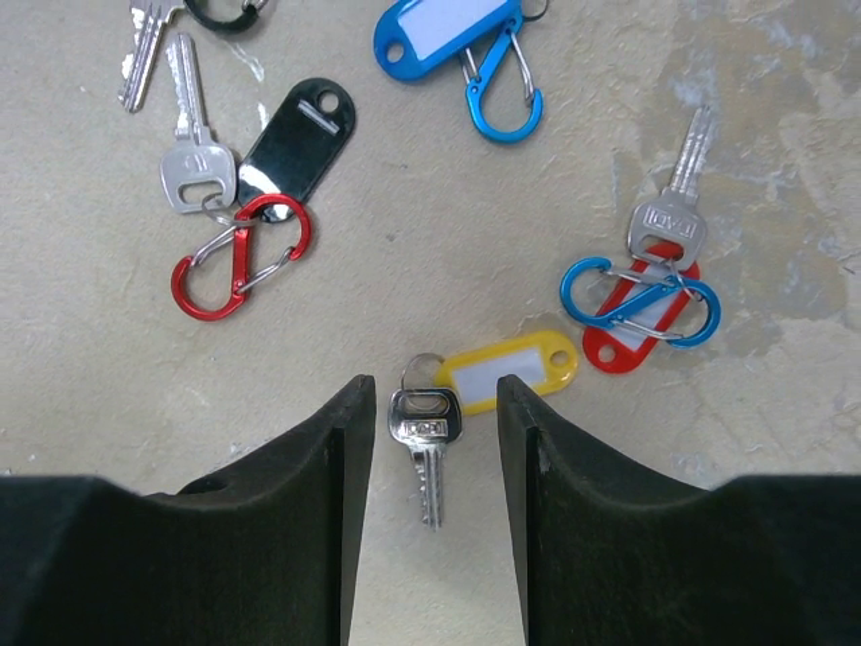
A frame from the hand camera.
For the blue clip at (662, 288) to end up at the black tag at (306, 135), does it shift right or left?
left
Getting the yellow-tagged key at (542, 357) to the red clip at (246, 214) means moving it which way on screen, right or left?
left
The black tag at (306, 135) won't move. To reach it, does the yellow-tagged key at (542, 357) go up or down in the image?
up
